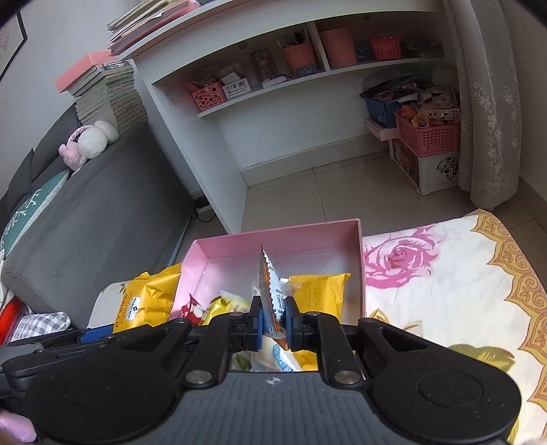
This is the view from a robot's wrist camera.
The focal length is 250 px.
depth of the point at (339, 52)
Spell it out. Twenty-six inches.
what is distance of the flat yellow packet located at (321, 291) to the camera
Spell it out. Ten inches.
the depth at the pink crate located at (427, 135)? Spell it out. Twenty-four inches.
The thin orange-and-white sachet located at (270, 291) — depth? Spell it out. Five inches.
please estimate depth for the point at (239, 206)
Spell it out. Forty inches.
